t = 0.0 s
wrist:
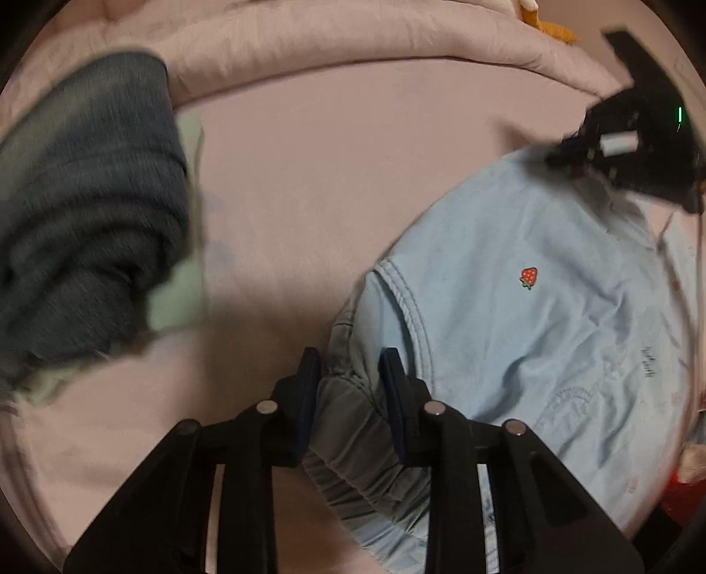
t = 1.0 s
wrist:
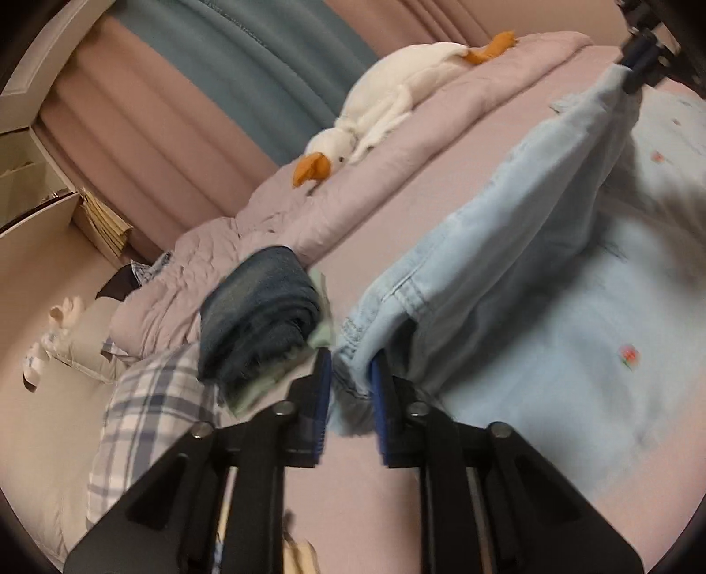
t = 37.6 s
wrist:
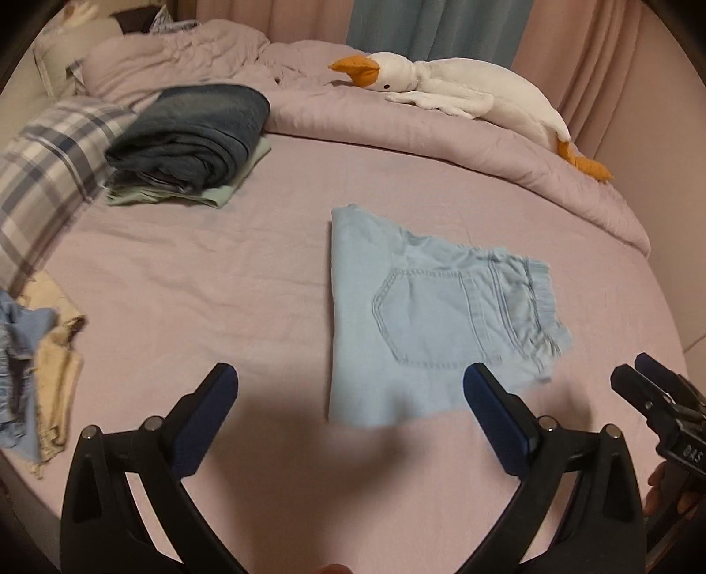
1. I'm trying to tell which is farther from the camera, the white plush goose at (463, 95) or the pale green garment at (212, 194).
white plush goose
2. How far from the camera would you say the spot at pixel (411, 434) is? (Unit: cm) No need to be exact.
20
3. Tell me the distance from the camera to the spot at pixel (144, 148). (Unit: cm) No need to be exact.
23
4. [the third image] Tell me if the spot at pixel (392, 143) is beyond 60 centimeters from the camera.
no
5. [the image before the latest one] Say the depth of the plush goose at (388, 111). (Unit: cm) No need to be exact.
64
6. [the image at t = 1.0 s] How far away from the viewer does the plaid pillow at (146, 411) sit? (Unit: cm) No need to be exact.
31
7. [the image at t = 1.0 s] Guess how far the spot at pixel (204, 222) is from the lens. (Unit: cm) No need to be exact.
120
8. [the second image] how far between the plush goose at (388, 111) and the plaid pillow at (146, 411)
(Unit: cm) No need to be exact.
88
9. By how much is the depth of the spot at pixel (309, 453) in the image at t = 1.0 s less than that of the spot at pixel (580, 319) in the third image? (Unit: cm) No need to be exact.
24
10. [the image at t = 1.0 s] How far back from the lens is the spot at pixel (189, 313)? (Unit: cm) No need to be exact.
60
